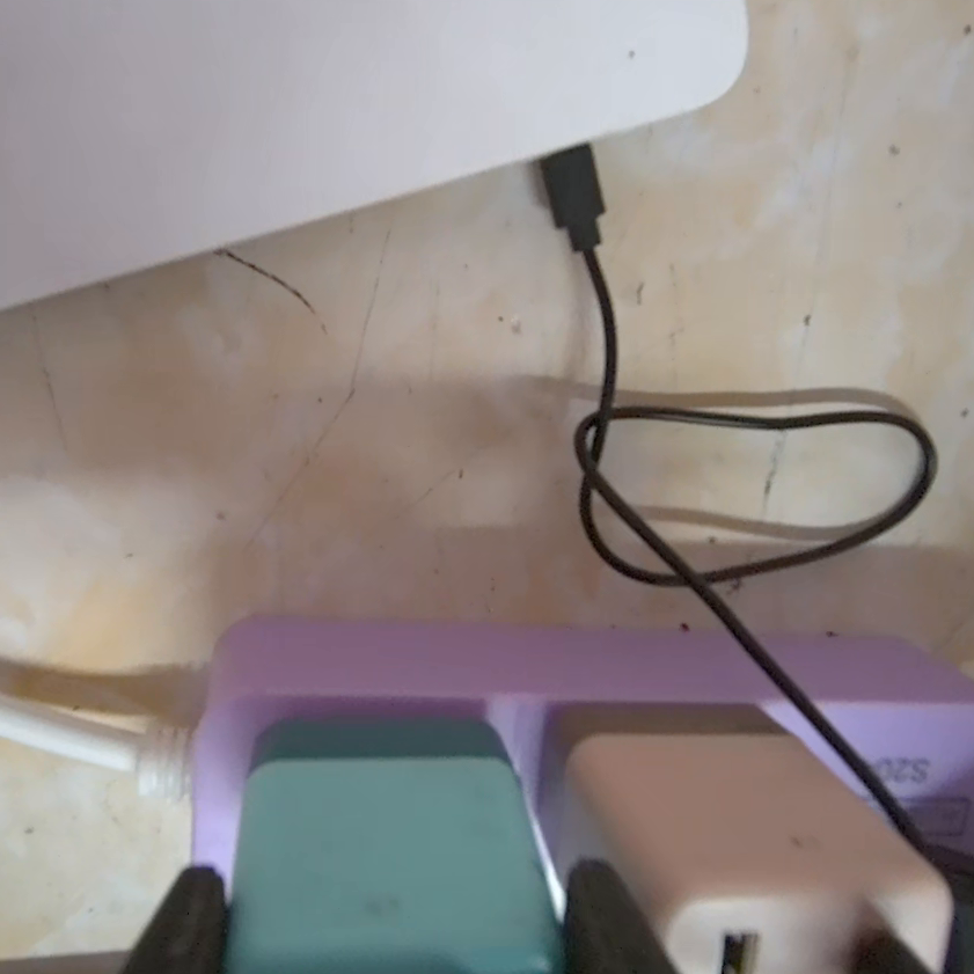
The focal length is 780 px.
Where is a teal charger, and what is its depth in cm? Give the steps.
Position in the image: (389, 881)
Edge pixels: (229, 926), (556, 920)
Size in pixels = sqrt((556 - 229)^2 + (926 - 920)^2) = 327 px
Physical size: about 3.6 cm
Depth = focal length * physical size / size in pixels = 780 * 3.6 / 327 = 8.6 cm
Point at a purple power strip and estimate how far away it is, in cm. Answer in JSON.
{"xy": [952, 746], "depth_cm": 14.3}
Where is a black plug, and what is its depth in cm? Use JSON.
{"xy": [566, 171], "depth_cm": 14.0}
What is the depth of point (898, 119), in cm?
15.3
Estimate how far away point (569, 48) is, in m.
0.131
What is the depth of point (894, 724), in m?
0.142
